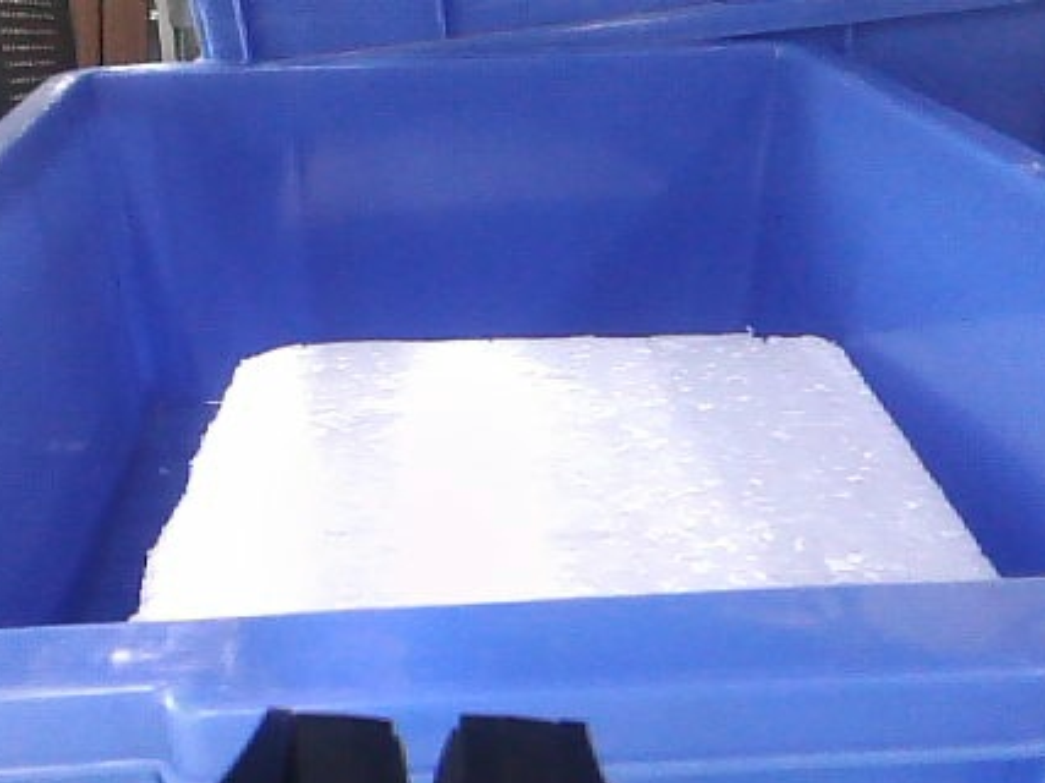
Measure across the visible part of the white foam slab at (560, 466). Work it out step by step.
Real span ≈ 23.7 cm
Endpoints: (188, 485), (911, 449)
Span in pixels = √((911 - 188)² + (485 - 449)²) = 724 px
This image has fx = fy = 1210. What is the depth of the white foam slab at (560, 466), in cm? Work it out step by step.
Distance = focal length × real span / span in pixels = 1210 × 23.7 / 724 = 39.6 cm
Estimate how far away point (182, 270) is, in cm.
60.3
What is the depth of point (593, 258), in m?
0.596
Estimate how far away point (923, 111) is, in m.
0.422
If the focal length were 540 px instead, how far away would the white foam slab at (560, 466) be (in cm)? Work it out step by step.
Distance = focal length × real span / span in pixels = 540 × 23.7 / 724 = 17.7 cm
